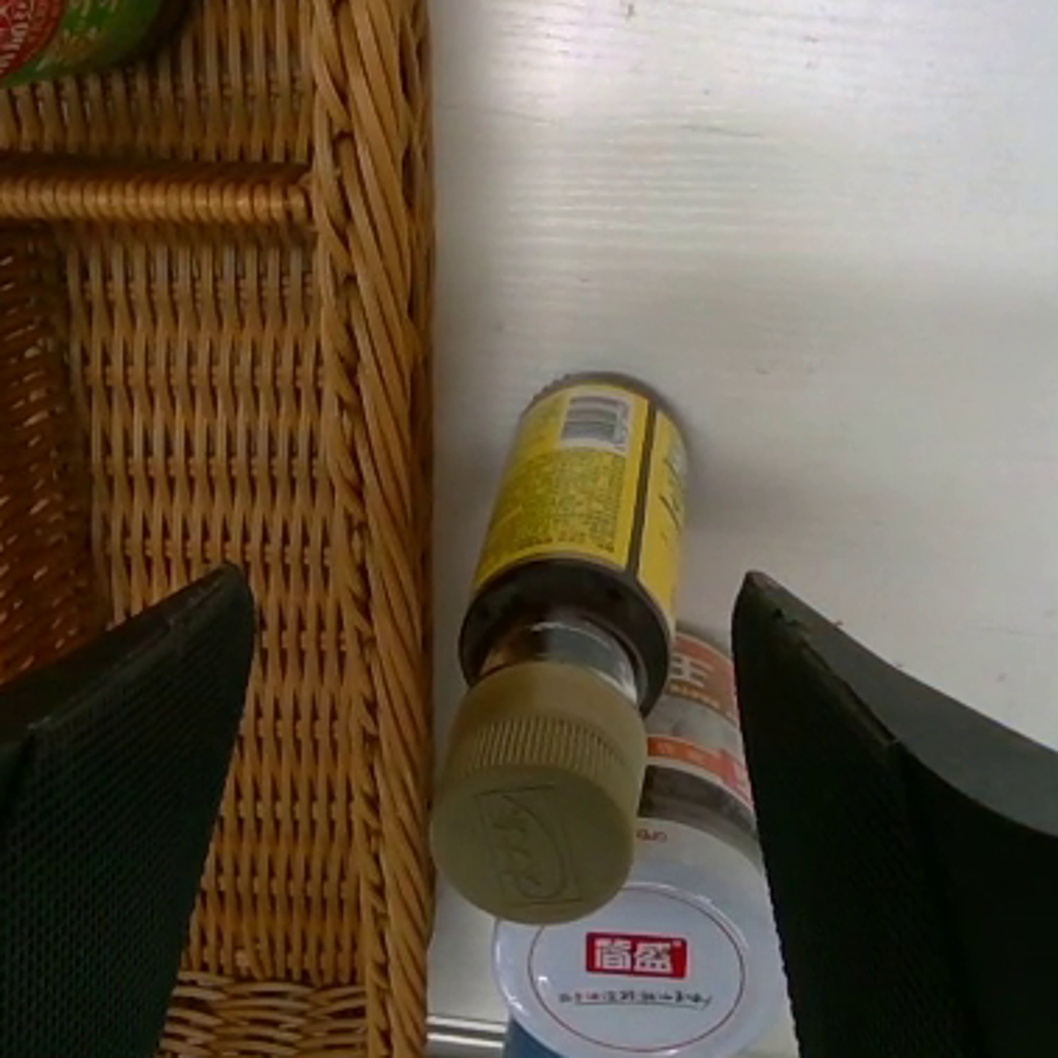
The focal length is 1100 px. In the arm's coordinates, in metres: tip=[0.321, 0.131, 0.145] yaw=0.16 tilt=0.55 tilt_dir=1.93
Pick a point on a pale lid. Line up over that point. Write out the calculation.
Pale lid: pixel (540, 788)
Going straight down, the gripper lands at: (578, 352)
Error right in the image ≈ 0.009 m (measured parallel to the ground, though from here the point appears left of the landing spot)
Error up in the image ≈ -0.020 m
Image right, in the arm's axes = (cos(yaw), sin(yaw)) = (cos(0.16), sin(0.16)) = (0.987, 0.159)
Image up, in the arm's axes = (-sin(yaw), cos(yaw)) = (-0.159, 0.987)
Move = error right · image right + error up · image up = 0.009 · (0.987, 0.159) + (-0.020) · (-0.159, 0.987) = (0.012, -0.018) m
New position = tip + move = (0.321, 0.131) + (0.012, -0.018) = (0.333, 0.113) m
Length of the move = √(0.012² + (-0.018)²) = 0.022 m
Already lined up (within 0.02 m)? 0.022 ≥ 0.02, so no
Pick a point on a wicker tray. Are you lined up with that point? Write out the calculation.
Wicker tray: pixel (6, 361)
Going straight down, the gripper lands at: (578, 352)
Error right in the image ≈ -0.132 m
Error up in the image ≈ 0.001 m
Image right, in the arm's axes = (cos(yaw), sin(yaw)) = (cos(0.16), sin(0.16)) = (0.987, 0.159)
Image up, in the arm's axes = (-sin(yaw), cos(yaw)) = (-0.159, 0.987)
Move = error right · image right + error up · image up = -0.132 · (0.987, 0.159) + 0.001 · (-0.159, 0.987) = (-0.130, -0.020) m
New position = tip + move = (0.321, 0.131) + (-0.130, -0.020) = (0.191, 0.111) m
Length of the move = √((-0.130)² + (-0.020)²) = 0.132 m
Lined up (within 0.02 m)? 0.132 ≥ 0.02, so no
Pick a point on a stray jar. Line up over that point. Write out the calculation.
Stray jar: pixel (570, 612)
Going straight down, the gripper lands at: (578, 352)
Error right in the image ≈ 0.009 m
Error up in the image ≈ -0.015 m
Image right, in the arm's axes = (cos(yaw), sin(yaw)) = (cos(0.16), sin(0.16)) = (0.987, 0.159)
Image up, in the arm's axes = (-sin(yaw), cos(yaw)) = (-0.159, 0.987)
Move = error right · image right + error up · image up = 0.009 · (0.987, 0.159) + (-0.015) · (-0.159, 0.987) = (0.011, -0.013) m
New position = tip + move = (0.321, 0.131) + (0.011, -0.013) = (0.332, 0.118) m
Length of the move = √(0.011² + (-0.013)²) = 0.017 m
Already lined up (within 0.02 m)? 0.017 < 0.02, so yes
